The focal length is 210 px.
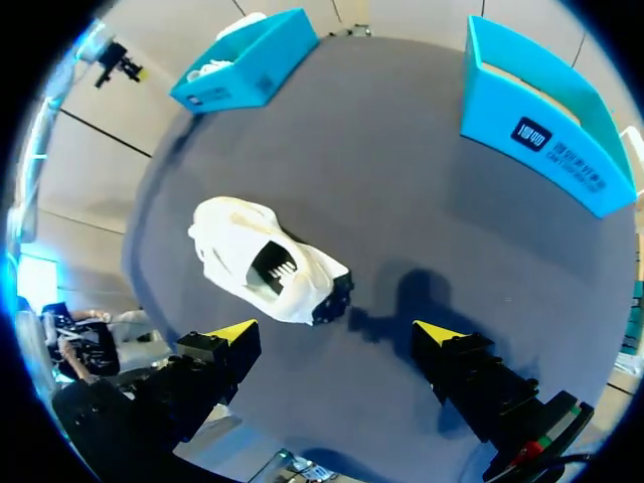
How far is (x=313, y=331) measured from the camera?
28.4 cm

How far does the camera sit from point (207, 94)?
361mm

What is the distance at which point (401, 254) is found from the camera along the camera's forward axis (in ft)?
0.880

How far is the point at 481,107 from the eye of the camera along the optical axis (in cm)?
18.8

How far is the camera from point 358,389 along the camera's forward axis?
252 mm

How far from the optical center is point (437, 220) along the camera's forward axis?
0.857 ft

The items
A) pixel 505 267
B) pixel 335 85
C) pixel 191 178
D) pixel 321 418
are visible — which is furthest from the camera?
pixel 191 178

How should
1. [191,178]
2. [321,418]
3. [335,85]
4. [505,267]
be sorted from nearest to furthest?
[505,267], [321,418], [335,85], [191,178]

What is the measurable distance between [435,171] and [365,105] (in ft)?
0.586

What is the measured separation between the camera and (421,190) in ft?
0.895

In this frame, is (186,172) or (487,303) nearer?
(487,303)

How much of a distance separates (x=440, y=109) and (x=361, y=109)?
0.142 metres

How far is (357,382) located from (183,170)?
63.0 cm

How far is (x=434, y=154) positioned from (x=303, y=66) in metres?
0.402

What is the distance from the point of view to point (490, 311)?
0.726ft

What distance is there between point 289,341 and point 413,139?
14.37 inches

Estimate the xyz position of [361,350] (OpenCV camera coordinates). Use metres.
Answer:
(0.035, 0.140, 0.262)

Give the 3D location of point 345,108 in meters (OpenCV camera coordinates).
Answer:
(0.018, -0.255, 0.327)

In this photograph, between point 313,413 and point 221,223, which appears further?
point 313,413

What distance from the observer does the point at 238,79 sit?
30.0 cm

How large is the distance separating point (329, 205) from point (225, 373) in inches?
10.43

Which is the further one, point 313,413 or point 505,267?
point 313,413

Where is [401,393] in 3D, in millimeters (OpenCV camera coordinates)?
(92, 205, 235)
